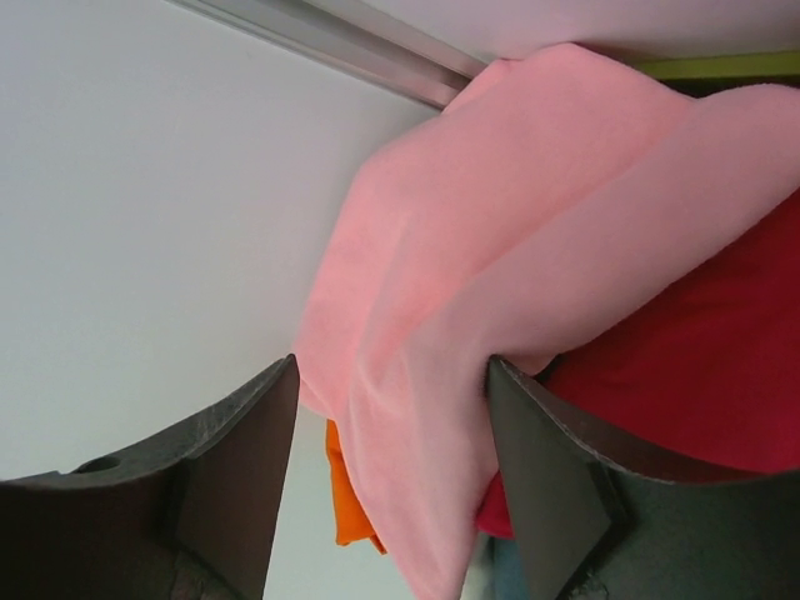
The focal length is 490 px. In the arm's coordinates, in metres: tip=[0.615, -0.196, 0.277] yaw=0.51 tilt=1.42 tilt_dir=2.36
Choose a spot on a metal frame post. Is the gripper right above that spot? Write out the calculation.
Metal frame post: at (338, 44)
Going straight down, the gripper lands at: (473, 380)
Error right in the image ~ -0.044 m
Error up in the image ~ 0.179 m
Image right, in the arm's axes = (cos(yaw), sin(yaw)) = (cos(0.51), sin(0.51)) = (0.873, 0.488)
Image up, in the arm's axes = (-sin(yaw), cos(yaw)) = (-0.488, 0.873)
Move = error right * image right + error up * image up = -0.044 * (0.873, 0.488) + 0.179 * (-0.488, 0.873) = (-0.126, 0.135) m
Goal = tip + move = (0.615, -0.196) + (-0.126, 0.135) = (0.489, -0.061) m
Length of the move = sqrt((-0.126)**2 + 0.135**2) = 0.185 m
Lined up (within 0.02 m)? 0.185 >= 0.02, so no
